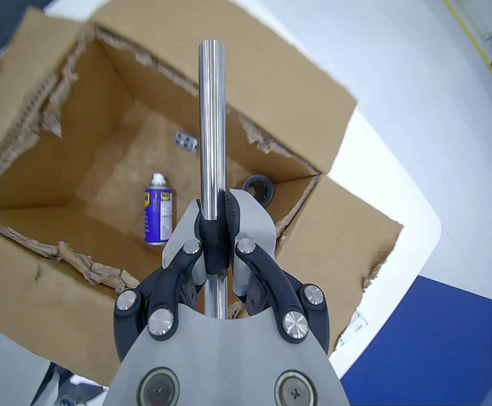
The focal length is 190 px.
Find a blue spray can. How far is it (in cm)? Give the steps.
Location: (157, 215)
Edge pixels: (158, 173), (158, 245)
Size in pixels = 245 - 173 = 72 px
True size ~ 11.7 cm
Distance = focal length * true size / size in pixels = 190 * 11.7 / 72 = 30.9 cm
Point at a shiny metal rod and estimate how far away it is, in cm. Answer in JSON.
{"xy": [211, 115], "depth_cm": 10.6}
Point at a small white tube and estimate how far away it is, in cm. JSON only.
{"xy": [353, 326], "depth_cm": 36.8}
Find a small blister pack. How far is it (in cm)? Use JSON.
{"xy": [186, 141], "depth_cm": 32.9}
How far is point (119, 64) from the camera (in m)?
0.232
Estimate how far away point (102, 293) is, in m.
0.181
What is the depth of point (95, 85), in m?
0.230
